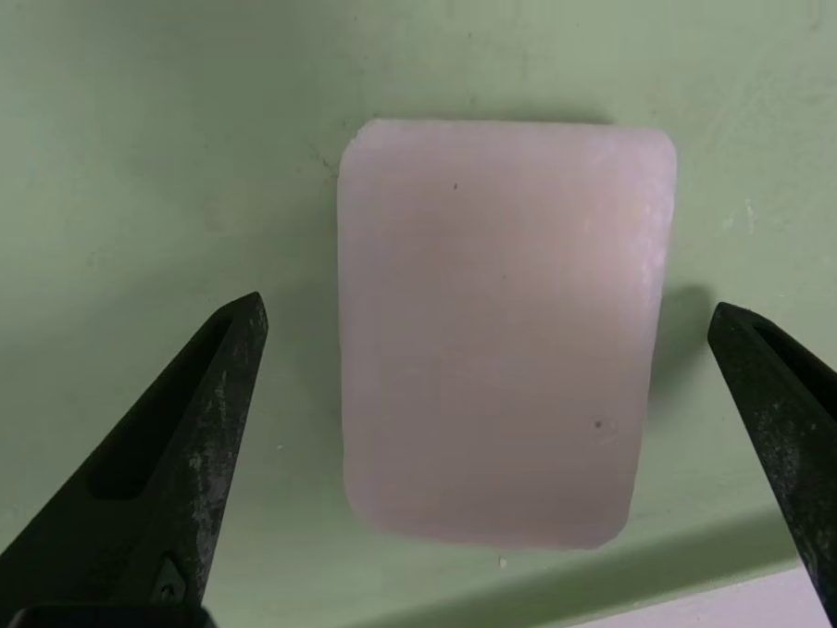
Measured end to end, the white rounded block is approximately 8 cm.
To fit around the white rounded block, the fingers should spread 6 cm.
The z-distance from the camera to the white rounded block is 11 cm.
